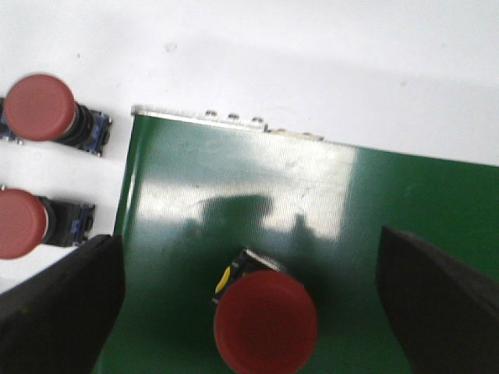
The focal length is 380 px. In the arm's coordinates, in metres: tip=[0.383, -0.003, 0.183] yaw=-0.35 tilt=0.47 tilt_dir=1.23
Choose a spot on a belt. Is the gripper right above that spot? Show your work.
Belt: pixel (313, 202)
Going straight down, the gripper lands at: (244, 250)
Offset right in the picture ≈ 0.038 m
Offset up in the picture ≈ 0.028 m
Picture right, in the arm's axes = (cos(yaw), sin(yaw)) = (cos(-0.35), sin(-0.35)) = (0.939, -0.343)
Picture up, in the arm's axes = (-sin(yaw), cos(yaw)) = (0.343, 0.939)
Move = offset right × picture right + offset up × picture up = 0.038 × (0.939, -0.343) + 0.028 × (0.343, 0.939) = (0.045, 0.013) m
New position = tip + move = (0.383, -0.003) + (0.045, 0.013) = (0.428, 0.010) m
Distance to move = √(0.045² + 0.013²) = 0.047 m
Lined up (within 0.02 m)? 0.047 ≥ 0.02, so no
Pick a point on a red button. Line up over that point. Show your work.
Red button: pixel (266, 321)
Going straight down, the gripper lands at: (244, 250)
Offset right in the picture ≈ 0.008 m
Offset up in the picture ≈ -0.019 m
Picture right, in the arm's axes = (cos(yaw), sin(yaw)) = (cos(-0.35), sin(-0.35)) = (0.939, -0.343)
Picture up, in the arm's axes = (-sin(yaw), cos(yaw)) = (0.343, 0.939)
Move = offset right × picture right + offset up × picture up = 0.008 × (0.939, -0.343) + (-0.019) × (0.343, 0.939) = (0.001, -0.021) m
New position = tip + move = (0.383, -0.003) + (0.001, -0.021) = (0.384, -0.024) m
Distance to move = √(0.001² + (-0.021)²) = 0.021 m
Already lined up (within 0.02 m)? 0.021 ≥ 0.02, so no
